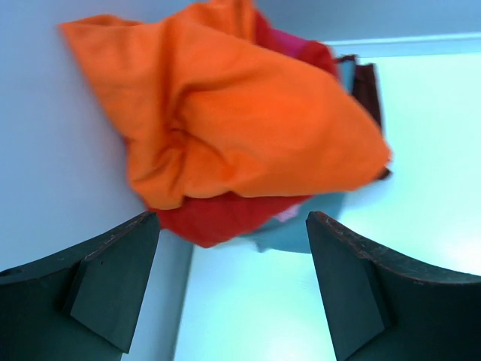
Q: Would you say the bright orange t-shirt seen at (240,113) is less than 5.9 cm from the gripper's fingertips? (yes/no)
A: No.
Q: Relative to my fingertips, how far to the side is the dark maroon cloth seen at (368,83)? [cm]
A: 18.9 cm right.
Q: Along the approach direction, how far must the gripper still advance to reach the dark maroon cloth seen at (368,83)? [cm]
A: About 29.7 cm.
